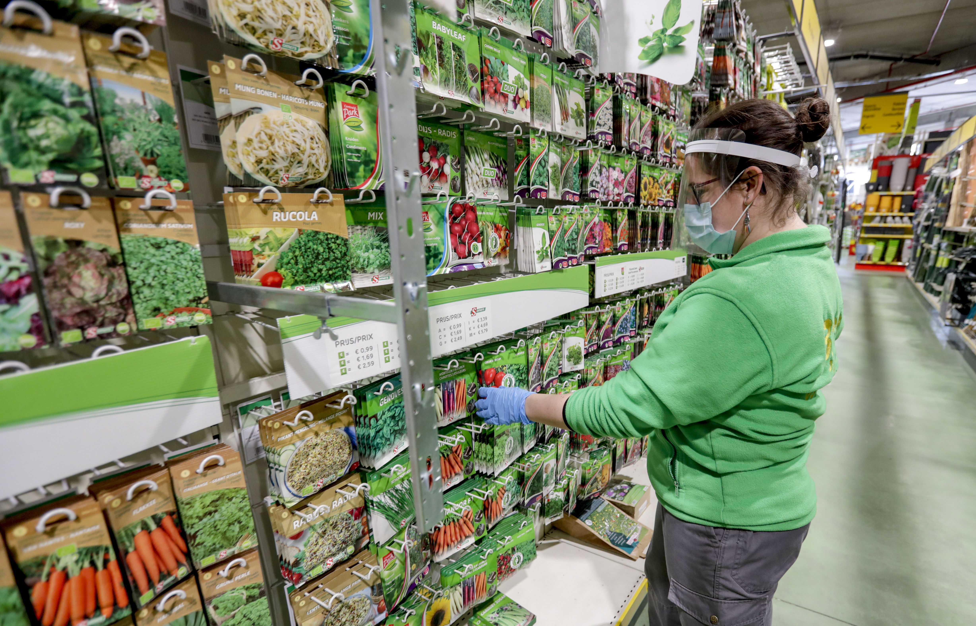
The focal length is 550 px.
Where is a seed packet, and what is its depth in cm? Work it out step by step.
Position in the image: (137, 116)
Opposite edges: (111, 38), (162, 188)
Apparent size = sqrt((162 - 111)**2 + (188 - 38)**2) = 158 px
True size ~ 18.5 cm
Depth = focal length * true size / apparent size = 550 * 18.5 / 158 = 64.4 cm
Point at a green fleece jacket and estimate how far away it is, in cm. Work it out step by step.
Position in the image: (732, 387)
Opposite edges: (676, 516), (808, 226)
Apparent size = sqrt((808 - 676)**2 + (516 - 226)**2) = 319 px
True size ~ 49.6 cm
Depth = focal length * true size / apparent size = 550 * 49.6 / 319 = 85.5 cm
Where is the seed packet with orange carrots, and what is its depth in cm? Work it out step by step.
Position in the image: (145, 530)
Opposite edges: (131, 472), (162, 592)
Apparent size = sqrt((162 - 131)**2 + (592 - 472)**2) = 124 px
True size ~ 15.7 cm
Depth = focal length * true size / apparent size = 550 * 15.7 / 124 = 69.6 cm
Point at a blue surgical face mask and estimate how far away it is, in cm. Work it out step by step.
Position in the image: (707, 229)
Opposite edges: (702, 203), (720, 253)
Apparent size = sqrt((720 - 702)**2 + (253 - 203)**2) = 53 px
True size ~ 10.1 cm
Depth = focal length * true size / apparent size = 550 * 10.1 / 53 = 104.8 cm
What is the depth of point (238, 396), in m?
0.868
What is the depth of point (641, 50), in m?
1.288
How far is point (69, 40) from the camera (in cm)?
57.7
